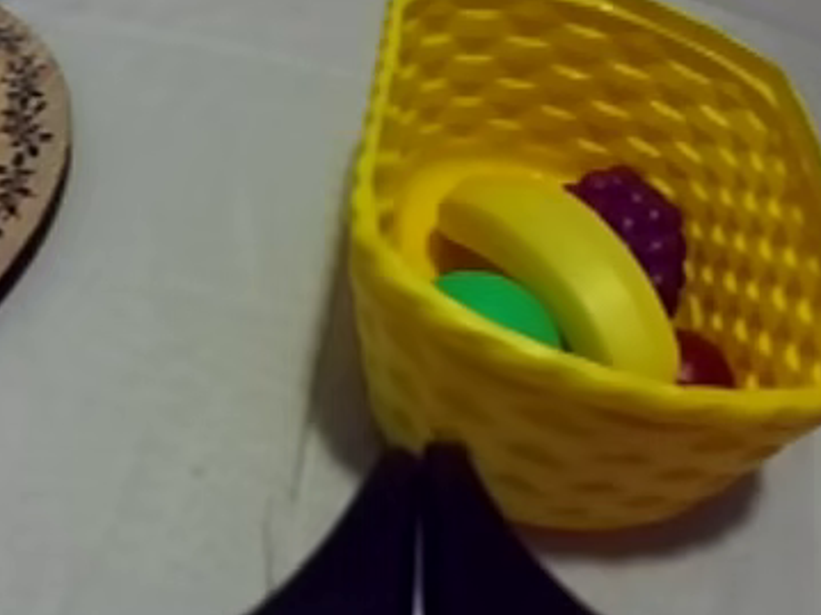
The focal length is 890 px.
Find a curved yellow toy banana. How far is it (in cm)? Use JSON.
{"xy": [513, 218], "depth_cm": 31.6}
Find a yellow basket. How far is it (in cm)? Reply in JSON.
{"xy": [545, 72], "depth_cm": 39.5}
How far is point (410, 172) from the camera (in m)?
0.39
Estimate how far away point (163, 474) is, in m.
0.28
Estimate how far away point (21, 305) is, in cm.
30.7
